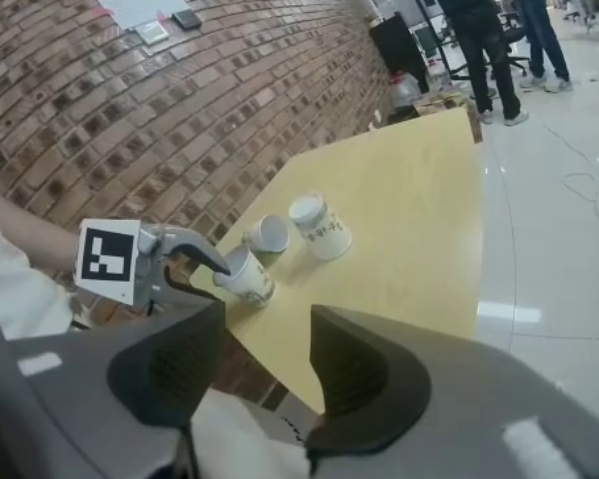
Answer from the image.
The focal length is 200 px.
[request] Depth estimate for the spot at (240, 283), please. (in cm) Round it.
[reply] About 28 cm.
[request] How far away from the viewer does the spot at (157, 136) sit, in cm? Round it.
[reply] About 42 cm.
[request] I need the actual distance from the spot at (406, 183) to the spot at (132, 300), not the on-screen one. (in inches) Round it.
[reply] About 17 in.
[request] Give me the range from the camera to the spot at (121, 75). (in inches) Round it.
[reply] About 12 in.
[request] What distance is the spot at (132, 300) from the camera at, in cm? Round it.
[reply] About 17 cm.
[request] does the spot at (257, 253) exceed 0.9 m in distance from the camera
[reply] No.
